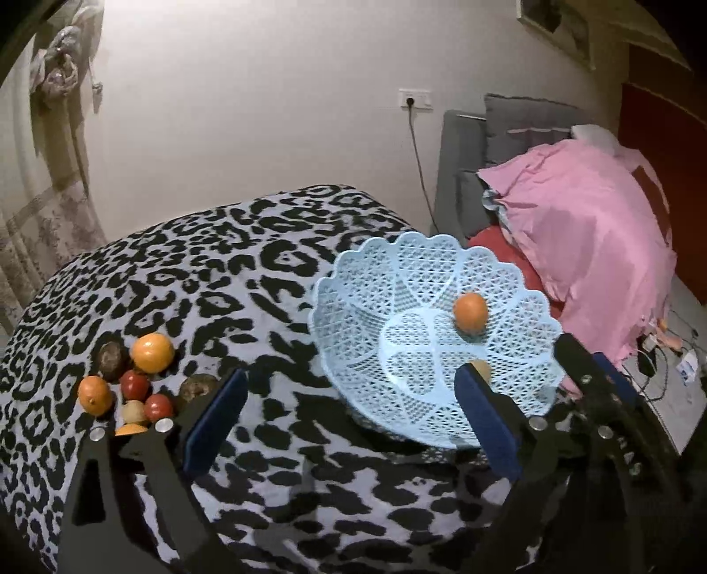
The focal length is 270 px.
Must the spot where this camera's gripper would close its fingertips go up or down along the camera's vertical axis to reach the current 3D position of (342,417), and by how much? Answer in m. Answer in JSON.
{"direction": "down", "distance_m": 0.062}

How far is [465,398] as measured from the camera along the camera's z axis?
99 millimetres

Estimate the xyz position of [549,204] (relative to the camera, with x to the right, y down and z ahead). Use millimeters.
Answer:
(759, -332, 792)

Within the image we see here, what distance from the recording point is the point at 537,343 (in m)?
0.199

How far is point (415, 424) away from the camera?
0.163 metres

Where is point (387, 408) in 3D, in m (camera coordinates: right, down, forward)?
(0.026, 0.082, 0.176)

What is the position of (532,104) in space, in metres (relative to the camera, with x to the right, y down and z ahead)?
(0.921, -0.945, 0.889)

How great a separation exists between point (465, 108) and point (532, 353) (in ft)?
4.567

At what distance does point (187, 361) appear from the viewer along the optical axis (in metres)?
0.220

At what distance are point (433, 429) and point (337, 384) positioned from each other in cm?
7.4

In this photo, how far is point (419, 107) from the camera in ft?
3.367

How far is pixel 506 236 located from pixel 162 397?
1.231m

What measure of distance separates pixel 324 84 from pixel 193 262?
0.964 m

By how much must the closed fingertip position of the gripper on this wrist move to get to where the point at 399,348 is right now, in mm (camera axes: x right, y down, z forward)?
(45, 16, 108)

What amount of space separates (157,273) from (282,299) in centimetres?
20.4

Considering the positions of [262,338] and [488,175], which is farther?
[488,175]

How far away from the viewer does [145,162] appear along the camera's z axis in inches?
31.16

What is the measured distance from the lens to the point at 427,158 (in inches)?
47.43

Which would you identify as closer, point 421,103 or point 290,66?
point 290,66

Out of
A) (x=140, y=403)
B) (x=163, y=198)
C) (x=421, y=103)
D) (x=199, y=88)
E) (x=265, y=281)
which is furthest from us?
(x=421, y=103)

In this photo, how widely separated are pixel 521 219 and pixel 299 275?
102.3cm

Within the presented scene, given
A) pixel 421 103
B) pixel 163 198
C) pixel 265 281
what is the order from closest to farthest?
pixel 265 281 → pixel 163 198 → pixel 421 103

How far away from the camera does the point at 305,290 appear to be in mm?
291

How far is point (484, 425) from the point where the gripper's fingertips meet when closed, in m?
0.071

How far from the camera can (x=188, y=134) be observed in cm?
80.4

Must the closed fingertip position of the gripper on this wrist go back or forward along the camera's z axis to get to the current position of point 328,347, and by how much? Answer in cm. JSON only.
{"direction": "forward", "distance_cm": 6.7}

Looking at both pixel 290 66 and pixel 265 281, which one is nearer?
pixel 265 281
